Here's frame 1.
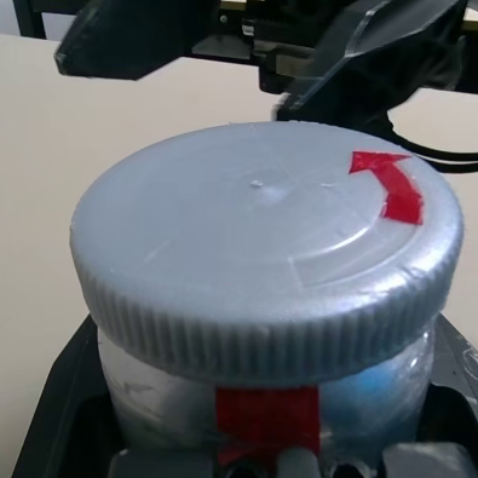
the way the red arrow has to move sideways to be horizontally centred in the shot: left.
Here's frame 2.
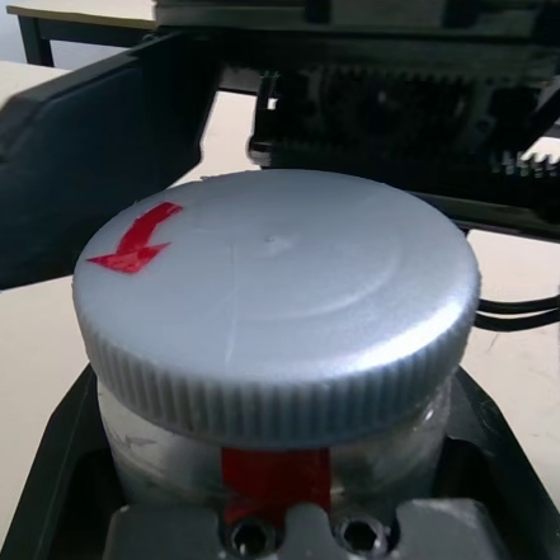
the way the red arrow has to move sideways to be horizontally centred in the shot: right.
